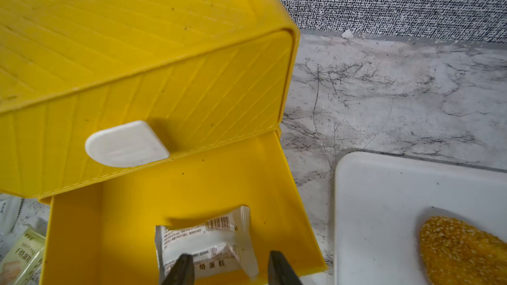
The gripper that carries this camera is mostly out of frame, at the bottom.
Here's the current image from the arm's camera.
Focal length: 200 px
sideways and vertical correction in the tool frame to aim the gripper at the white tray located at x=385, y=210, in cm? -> 19.5 cm right and 8.8 cm down
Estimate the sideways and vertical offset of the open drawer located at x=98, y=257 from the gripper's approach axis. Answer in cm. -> 12.1 cm left and 7.6 cm down
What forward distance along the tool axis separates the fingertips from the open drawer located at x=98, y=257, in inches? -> 2.4 in
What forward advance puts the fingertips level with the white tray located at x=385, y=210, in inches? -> 5.3 in
